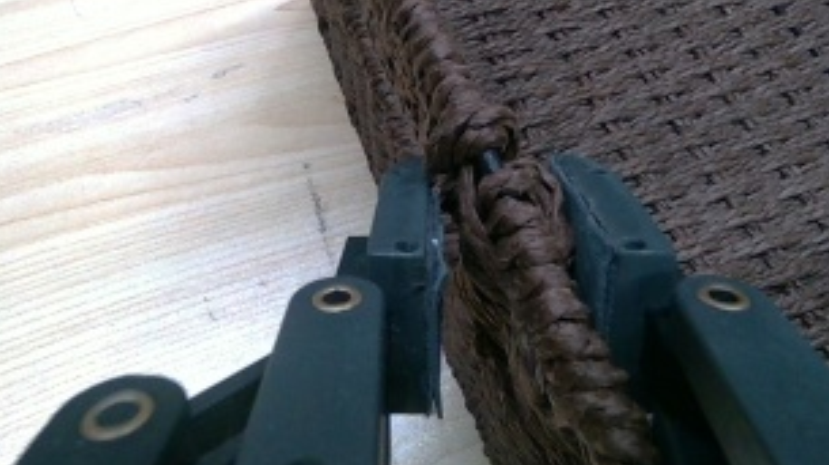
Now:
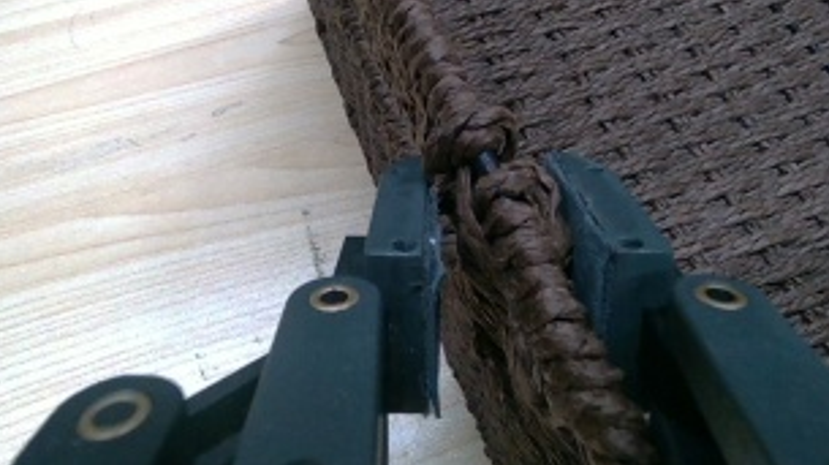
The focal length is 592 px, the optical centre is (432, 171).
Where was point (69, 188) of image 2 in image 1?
[77, 147]
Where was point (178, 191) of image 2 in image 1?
[182, 148]
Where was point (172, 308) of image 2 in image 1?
[180, 256]
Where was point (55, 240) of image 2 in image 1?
[65, 195]
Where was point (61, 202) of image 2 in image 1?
[69, 160]
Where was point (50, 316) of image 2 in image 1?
[62, 265]
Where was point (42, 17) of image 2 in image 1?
out of view
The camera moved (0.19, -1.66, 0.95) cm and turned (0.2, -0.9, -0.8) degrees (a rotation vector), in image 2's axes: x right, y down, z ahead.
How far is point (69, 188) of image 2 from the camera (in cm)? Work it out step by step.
Same point in image 1: (77, 147)
Lens distortion: small
Without the rotation = (77, 147) rotated by (-0.2, 0.9, 0.8) degrees = (90, 144)
Parallax in y = 144 − 188 = -44 px
Pixels from centre = 144 − 171 = -27 px
Depth = (focal length × move down − pixels from centre × move ahead) / parallax = (592 × (-1.66) − (-27) × 0.95) / (-44) = (-982.72 − (-25.65)) / (-44) = -957.07 / (-44) = 21.8 cm
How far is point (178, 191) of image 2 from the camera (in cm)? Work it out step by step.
Same point in image 1: (182, 148)
Lens distortion: small
Without the rotation = (182, 148) rotated by (-0.2, 0.9, 0.8) degrees = (193, 147)
Parallax in y = 147 − 191 = -44 px
Pixels from centre = 147 − 171 = -24 px
Depth = (focal length × move down − pixels from centre × move ahead) / parallax = (592 × (-1.66) − (-24) × 0.95) / (-44) = (-982.72 − (-22.8)) / (-44) = -959.92 / (-44) = 21.8 cm
